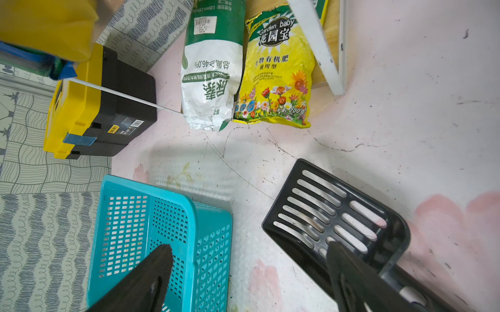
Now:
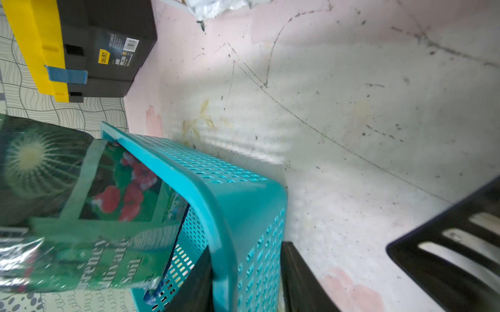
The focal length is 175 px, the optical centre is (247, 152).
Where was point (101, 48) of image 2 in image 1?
[115, 124]
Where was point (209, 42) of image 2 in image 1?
[193, 130]
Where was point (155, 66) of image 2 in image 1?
[151, 137]
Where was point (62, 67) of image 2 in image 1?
[80, 134]
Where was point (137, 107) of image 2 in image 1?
[126, 165]
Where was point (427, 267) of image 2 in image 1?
[277, 232]
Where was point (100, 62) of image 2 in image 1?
[109, 131]
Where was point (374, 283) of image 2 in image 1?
[273, 261]
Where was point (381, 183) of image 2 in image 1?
[270, 204]
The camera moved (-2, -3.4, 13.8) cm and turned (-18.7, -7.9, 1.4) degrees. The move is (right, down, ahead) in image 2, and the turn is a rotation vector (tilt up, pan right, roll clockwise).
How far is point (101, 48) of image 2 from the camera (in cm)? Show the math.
In image 1: (115, 124)
Lens distortion: small, but non-square pixels can throw off triangulation
Estimated depth ≈ 31.9 cm
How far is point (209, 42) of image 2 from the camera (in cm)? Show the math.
In image 1: (193, 130)
Lens distortion: small, but non-square pixels can throw off triangulation
Estimated depth ≈ 22.5 cm
